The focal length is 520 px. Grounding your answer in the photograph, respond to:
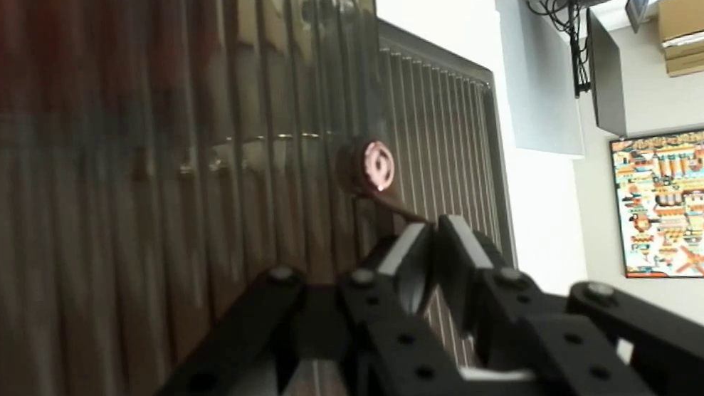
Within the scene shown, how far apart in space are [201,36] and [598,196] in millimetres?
2629

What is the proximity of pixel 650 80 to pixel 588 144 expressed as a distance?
364mm

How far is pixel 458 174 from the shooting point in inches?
11.38

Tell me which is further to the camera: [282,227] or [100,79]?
[282,227]

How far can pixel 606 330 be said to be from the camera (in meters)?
0.114

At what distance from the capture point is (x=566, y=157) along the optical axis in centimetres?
222.4

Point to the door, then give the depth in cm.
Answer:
[219, 212], 14.6 cm

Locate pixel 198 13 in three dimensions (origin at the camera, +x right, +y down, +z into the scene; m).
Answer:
(-0.044, -0.053, 0.148)

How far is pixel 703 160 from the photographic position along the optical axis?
227.8cm

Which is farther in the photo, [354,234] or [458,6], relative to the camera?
[458,6]

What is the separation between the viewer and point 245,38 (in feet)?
0.528

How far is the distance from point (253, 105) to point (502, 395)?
110mm

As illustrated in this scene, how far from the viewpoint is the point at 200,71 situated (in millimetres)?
146

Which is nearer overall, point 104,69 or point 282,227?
point 104,69

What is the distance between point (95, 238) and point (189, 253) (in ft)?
0.082

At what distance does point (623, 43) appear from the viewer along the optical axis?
92.88 inches

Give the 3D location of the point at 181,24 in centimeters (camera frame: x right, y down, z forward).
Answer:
(-4.7, -4.8, 14.3)

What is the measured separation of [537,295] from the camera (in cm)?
12.3
